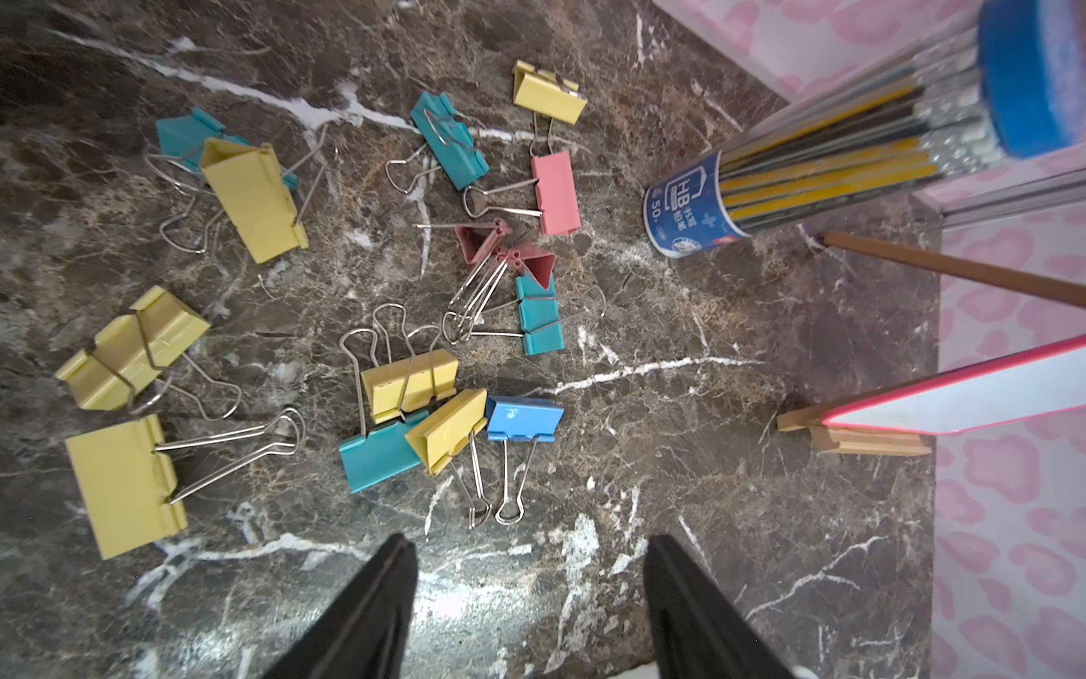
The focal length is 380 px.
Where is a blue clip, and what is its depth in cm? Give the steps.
Position in the image: (447, 133)
Opposite edges: (431, 148), (467, 126)
Span in the image = √((467 - 431)² + (148 - 126)²) = 42 px
Physical span ≈ 2.8 cm
Depth = focal length · physical span / span in the image = 380 · 2.8 / 42 = 25.3 cm
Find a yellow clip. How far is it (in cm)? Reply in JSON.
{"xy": [239, 168], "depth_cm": 15.9}
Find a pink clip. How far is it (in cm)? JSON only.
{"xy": [556, 194], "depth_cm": 26.8}
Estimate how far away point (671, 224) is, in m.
0.297
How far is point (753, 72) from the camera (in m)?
0.398
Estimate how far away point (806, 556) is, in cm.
41.3
